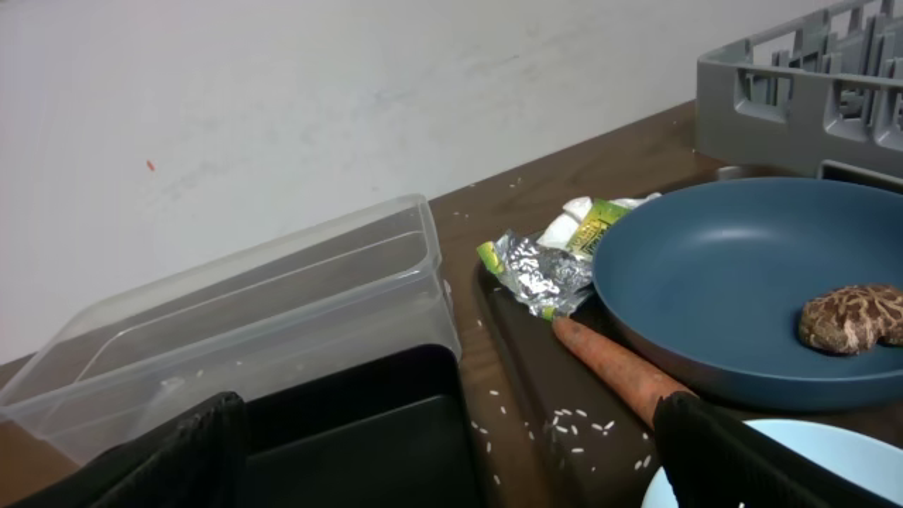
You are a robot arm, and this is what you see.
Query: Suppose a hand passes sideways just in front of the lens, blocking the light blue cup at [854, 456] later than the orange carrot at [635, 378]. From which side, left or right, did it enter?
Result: left
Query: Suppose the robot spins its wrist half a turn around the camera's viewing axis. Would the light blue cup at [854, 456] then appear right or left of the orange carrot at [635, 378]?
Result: left
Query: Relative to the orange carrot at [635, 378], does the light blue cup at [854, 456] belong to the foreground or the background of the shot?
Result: the foreground
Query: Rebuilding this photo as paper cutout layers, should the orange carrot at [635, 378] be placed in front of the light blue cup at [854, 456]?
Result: no
